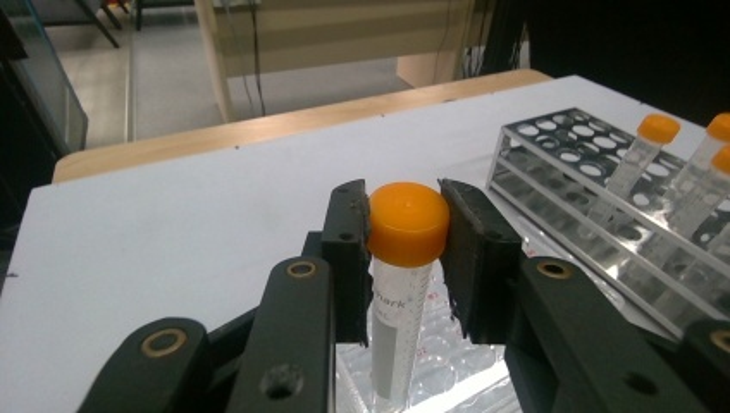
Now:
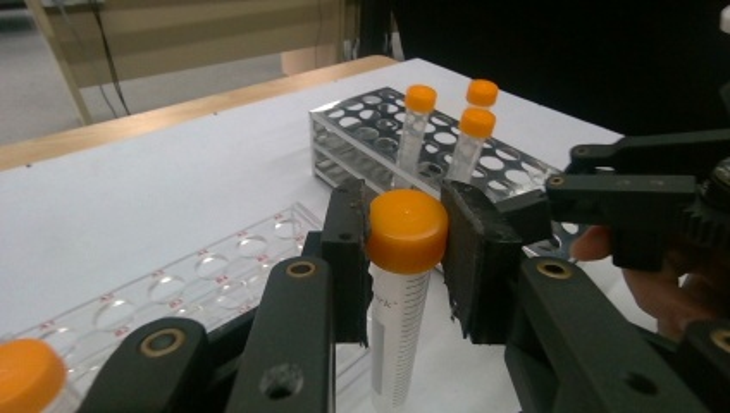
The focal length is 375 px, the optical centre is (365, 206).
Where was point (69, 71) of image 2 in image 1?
[222, 62]
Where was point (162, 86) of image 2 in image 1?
[287, 80]
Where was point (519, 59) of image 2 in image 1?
[676, 80]
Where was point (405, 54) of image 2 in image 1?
[533, 65]
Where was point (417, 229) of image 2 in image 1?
moved
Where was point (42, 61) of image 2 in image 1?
[192, 51]
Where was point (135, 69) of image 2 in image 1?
[275, 63]
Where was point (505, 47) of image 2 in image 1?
[659, 66]
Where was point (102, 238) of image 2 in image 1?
[307, 220]
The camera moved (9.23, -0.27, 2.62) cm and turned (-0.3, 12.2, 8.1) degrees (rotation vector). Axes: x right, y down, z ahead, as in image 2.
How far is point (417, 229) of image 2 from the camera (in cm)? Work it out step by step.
In image 1: it moved, so can't triangulate
Estimated depth: about 8.5 cm
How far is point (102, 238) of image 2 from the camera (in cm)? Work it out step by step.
In image 1: (307, 220)
Lens distortion: small
Corrected for the turn = (307, 220) rotated by (0.3, -12.2, -8.1) degrees = (224, 233)
Shift in x = 224 - 102 = 122 px
Pixels from centre = 224 - 365 = -141 px
Depth = (focal length * move right - pixels from centre * move ahead) / shift = (375 * 9.23 - (-141) * 2.62) / 122 = (3461.25 - (-369.42)) / 122 = 3830.67 / 122 = 31.4 cm
